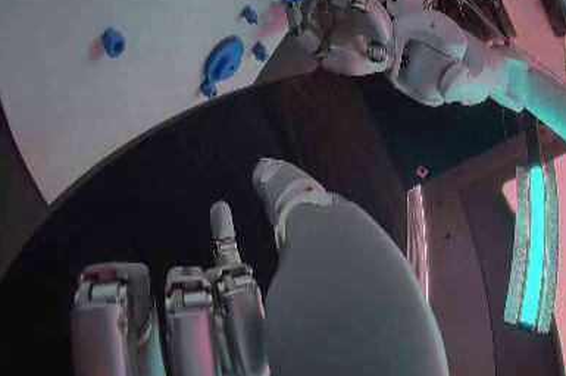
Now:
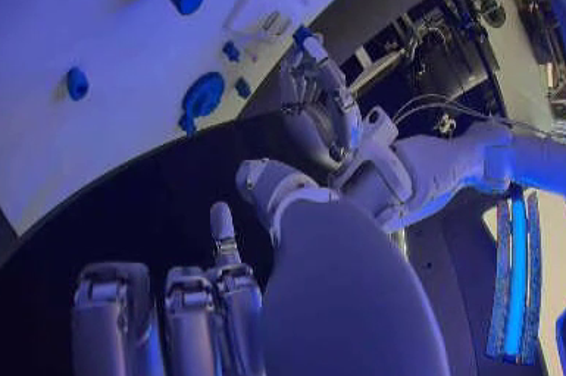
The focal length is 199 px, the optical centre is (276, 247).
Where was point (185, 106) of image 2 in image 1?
[207, 71]
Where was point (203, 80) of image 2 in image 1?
[223, 44]
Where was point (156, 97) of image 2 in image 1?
[180, 62]
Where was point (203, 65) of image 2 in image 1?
[223, 29]
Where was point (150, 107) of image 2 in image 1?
[174, 72]
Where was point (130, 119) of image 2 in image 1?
[155, 84]
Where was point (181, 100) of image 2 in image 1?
[202, 65]
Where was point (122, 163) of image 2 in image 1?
[147, 130]
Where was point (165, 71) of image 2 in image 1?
[188, 35]
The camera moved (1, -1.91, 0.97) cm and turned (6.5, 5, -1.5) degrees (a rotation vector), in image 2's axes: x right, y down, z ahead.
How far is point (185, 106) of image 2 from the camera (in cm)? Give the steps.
Match in image 1: (207, 71)
Lens distortion: too large to triangulate
Depth ≈ 20.8 cm
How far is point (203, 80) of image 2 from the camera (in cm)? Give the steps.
Match in image 1: (223, 44)
Lens distortion: too large to triangulate
Depth ≈ 19.3 cm
